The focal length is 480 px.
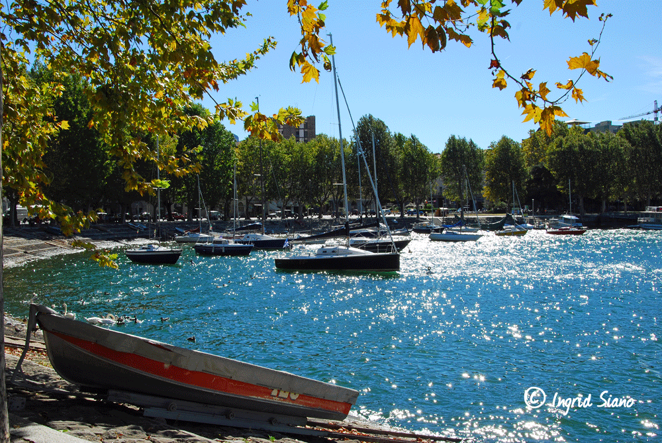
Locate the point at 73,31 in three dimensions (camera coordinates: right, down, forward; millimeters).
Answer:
(-4758, -3515, 8922)

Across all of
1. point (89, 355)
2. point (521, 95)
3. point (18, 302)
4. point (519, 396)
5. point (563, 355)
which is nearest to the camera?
point (521, 95)

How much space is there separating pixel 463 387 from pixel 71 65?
11162 mm

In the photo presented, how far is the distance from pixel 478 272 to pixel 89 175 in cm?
4226

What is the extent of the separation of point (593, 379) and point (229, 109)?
11105 mm

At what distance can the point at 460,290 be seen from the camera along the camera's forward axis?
86.7ft

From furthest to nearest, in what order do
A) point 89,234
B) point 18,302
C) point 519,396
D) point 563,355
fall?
point 89,234, point 18,302, point 563,355, point 519,396

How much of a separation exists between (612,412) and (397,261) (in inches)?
869

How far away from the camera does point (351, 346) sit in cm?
1527

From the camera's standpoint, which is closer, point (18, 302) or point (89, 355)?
point (89, 355)

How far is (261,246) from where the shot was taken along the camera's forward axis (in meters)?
51.8

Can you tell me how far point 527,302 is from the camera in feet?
74.1

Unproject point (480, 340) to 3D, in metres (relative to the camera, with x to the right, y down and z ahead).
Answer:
(4.95, 3.93, 15.92)

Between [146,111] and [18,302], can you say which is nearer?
[146,111]

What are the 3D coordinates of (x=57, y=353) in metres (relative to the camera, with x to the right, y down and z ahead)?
(-4.18, 2.02, 7.38)

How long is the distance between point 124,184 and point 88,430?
6034 cm

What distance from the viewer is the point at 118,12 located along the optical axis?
29.9 ft

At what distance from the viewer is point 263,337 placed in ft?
53.6

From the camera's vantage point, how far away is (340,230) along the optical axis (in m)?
38.0

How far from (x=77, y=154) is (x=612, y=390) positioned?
5375cm

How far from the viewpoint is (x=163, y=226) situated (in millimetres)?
68625

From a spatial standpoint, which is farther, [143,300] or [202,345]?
[143,300]

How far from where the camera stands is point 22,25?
8.03 m
